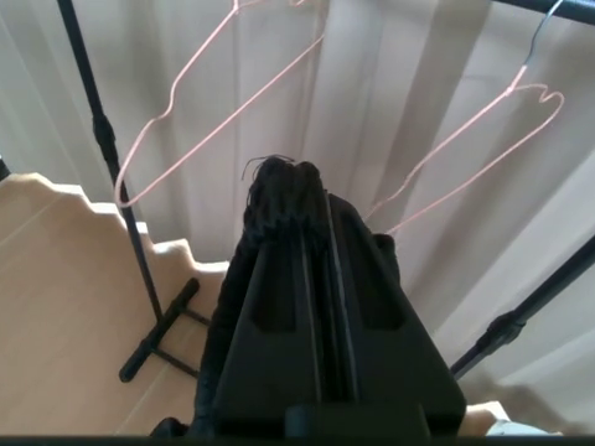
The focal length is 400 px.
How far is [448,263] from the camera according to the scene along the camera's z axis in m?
0.933

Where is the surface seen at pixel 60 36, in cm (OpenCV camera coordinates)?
(-60.3, -47.5, 99.6)

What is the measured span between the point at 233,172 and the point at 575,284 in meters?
0.784

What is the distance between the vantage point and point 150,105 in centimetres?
103.8

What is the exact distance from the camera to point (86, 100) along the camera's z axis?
3.781 ft

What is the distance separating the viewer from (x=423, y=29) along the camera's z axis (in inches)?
24.26

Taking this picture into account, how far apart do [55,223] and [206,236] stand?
70.9 cm

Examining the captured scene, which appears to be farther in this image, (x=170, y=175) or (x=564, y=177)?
(x=170, y=175)

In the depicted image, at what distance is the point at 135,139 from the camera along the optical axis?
1.154m

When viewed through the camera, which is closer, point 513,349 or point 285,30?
point 285,30

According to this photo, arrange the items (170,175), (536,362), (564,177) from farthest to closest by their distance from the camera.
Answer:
1. (170,175)
2. (536,362)
3. (564,177)

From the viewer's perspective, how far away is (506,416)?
1.267 metres

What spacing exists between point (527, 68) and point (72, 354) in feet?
4.634

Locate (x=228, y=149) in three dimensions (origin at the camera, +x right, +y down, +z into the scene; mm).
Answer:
(-170, -183, 999)

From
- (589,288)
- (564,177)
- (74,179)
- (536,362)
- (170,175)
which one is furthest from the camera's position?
(74,179)

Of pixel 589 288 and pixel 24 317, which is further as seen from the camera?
pixel 24 317

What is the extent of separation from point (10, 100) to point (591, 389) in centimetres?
189.6

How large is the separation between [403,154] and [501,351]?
2.052 ft

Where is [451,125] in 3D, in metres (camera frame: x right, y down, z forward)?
(0.250, -0.157, 0.656)

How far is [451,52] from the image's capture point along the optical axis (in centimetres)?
59.3

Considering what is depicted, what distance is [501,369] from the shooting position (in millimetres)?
1073

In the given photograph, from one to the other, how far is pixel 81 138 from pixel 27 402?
84.0cm

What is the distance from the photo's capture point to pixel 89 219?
1.624 metres
